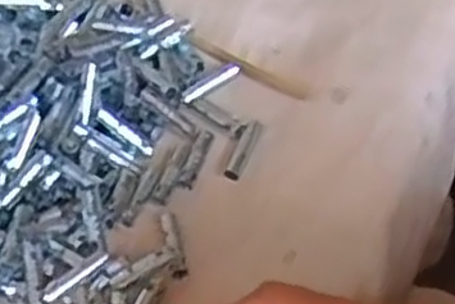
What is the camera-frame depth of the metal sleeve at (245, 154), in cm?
55.5
